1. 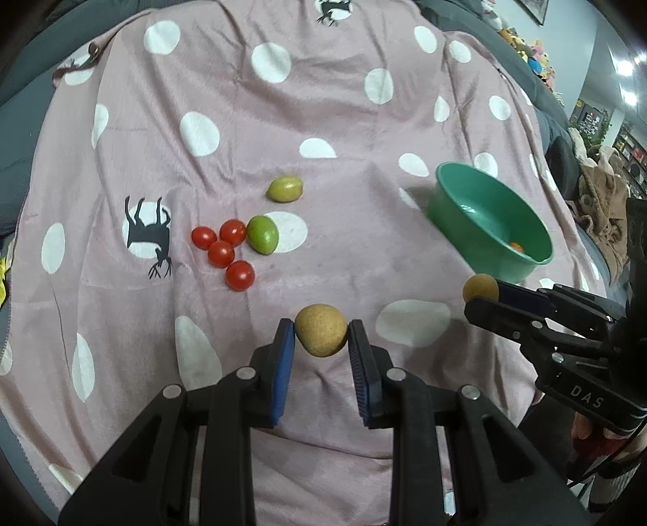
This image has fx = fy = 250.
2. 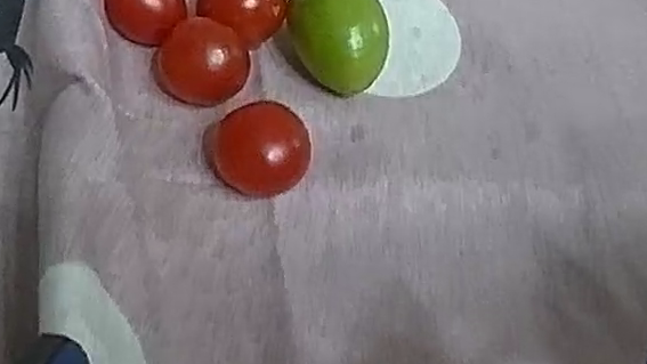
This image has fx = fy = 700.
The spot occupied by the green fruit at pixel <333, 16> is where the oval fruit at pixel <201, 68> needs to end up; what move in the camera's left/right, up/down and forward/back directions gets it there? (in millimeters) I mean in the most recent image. right 40, up 18 and forward 16
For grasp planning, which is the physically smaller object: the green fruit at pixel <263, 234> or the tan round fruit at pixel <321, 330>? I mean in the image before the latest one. tan round fruit
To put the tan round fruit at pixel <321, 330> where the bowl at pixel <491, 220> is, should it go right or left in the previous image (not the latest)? right
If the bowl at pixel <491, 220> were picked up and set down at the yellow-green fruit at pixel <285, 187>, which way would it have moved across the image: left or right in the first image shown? left
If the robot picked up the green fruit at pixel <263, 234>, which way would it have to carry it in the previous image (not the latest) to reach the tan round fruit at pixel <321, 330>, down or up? down
